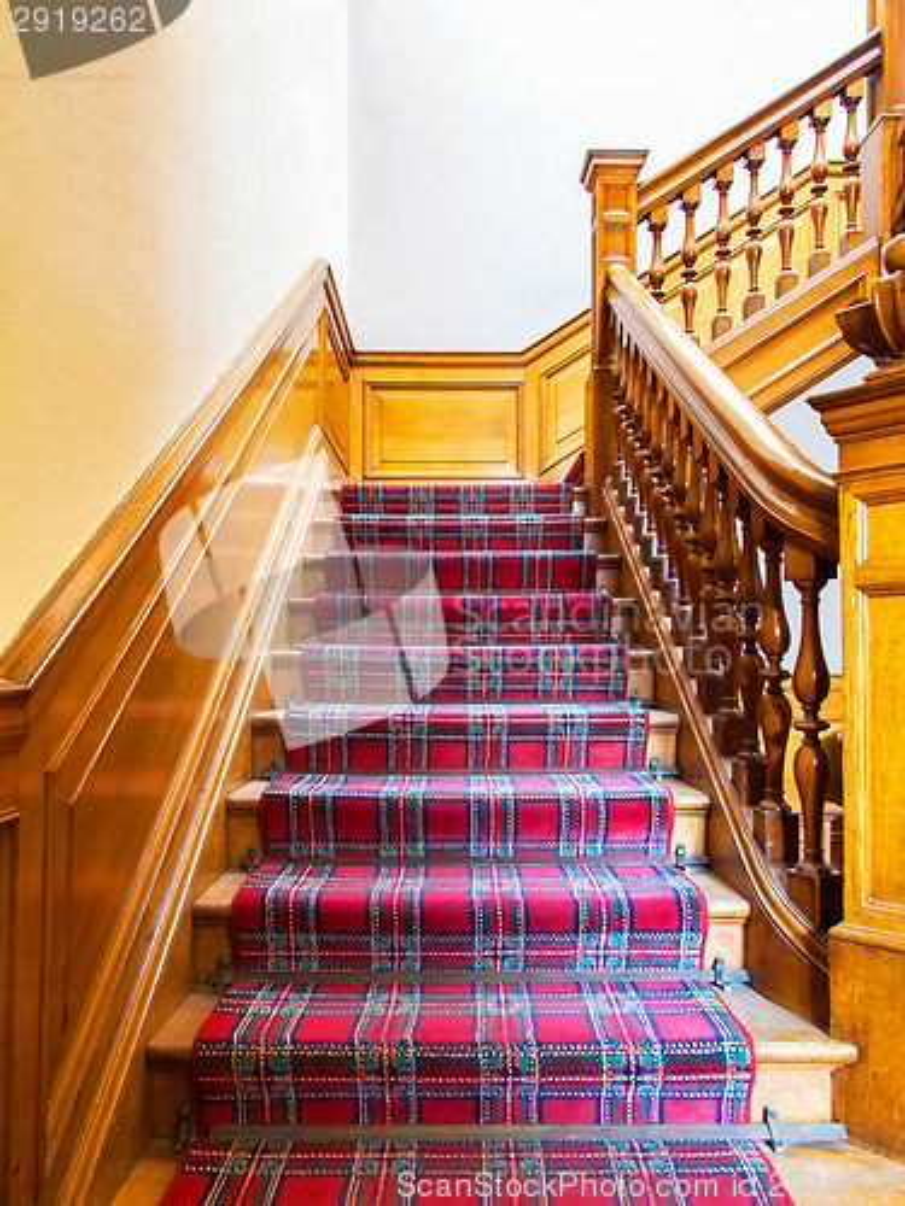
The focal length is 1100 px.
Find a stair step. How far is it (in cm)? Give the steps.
Location: (766, 1023)
Edge pixels: (148, 1057), (853, 1057)
Span in the image = 853 - 148 = 705 px
Actual span ~ 114.9 cm
Depth = focal length * actual span / span in the image = 1100 * 114.9 / 705 = 179.3 cm
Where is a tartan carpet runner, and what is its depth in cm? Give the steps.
Location: (474, 1052)
Edge pixels: (199, 1052), (749, 1052)
Span in the image = 749 - 199 = 550 px
Actual span ~ 90.0 cm
Depth = focal length * actual span / span in the image = 1100 * 90.0 / 550 = 180.0 cm
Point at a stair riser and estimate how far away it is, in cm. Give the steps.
Location: (768, 1089)
Edge pixels: (150, 1093), (831, 1089)
Span in the image = sqrt((831 - 150)**2 + (1093 - 1089)**2) = 681 px
Actual span ~ 111.1 cm
Depth = focal length * actual span / span in the image = 1100 * 111.1 / 681 = 179.5 cm
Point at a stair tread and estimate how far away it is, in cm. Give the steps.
Location: (742, 1004)
Edge pixels: (162, 1028), (853, 1048)
Span in the image = sqrt((853 - 162)**2 + (1048 - 1028)**2) = 691 px
Actual span ~ 114.0 cm
Depth = focal length * actual span / span in the image = 1100 * 114.0 / 691 = 181.5 cm
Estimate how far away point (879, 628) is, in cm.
176.0
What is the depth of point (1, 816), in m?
1.402
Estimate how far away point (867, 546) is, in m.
1.770
